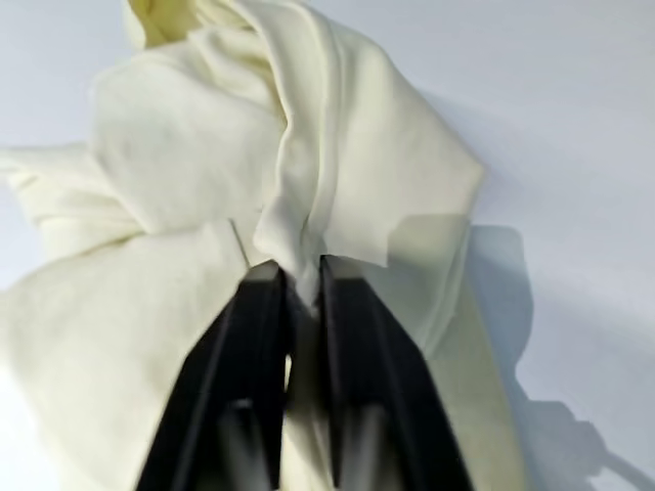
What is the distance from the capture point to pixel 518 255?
134 mm

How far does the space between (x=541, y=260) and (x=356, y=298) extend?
0.107 meters

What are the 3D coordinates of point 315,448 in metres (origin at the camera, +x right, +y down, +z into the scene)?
(-0.003, 0.042, 0.070)

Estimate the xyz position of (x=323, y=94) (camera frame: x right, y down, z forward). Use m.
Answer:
(-0.001, -0.059, 0.111)

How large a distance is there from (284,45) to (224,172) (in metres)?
0.048

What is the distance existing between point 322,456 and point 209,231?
80 millimetres

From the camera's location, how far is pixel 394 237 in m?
0.110

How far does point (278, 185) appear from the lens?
102 millimetres

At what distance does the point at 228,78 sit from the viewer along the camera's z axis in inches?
4.62

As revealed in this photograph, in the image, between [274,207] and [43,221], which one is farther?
[43,221]

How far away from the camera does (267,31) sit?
0.105 m

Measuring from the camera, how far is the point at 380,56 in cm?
11.3

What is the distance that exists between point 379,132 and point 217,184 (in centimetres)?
6.1

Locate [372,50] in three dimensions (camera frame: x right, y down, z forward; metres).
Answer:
(0.016, -0.077, 0.114)

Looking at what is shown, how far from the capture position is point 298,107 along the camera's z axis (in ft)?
0.356

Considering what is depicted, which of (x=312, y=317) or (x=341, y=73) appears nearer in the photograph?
(x=312, y=317)

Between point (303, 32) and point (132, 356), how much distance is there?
0.418ft

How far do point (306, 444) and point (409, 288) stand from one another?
0.061 meters

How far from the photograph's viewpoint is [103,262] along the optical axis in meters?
0.118

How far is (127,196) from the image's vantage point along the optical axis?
0.114 meters
